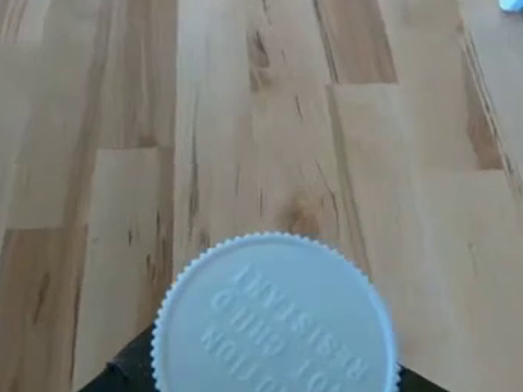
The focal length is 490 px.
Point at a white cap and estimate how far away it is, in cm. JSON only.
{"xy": [278, 370], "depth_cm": 6.0}
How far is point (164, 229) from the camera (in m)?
0.250
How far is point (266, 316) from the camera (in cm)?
6.2
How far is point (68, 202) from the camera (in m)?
0.260
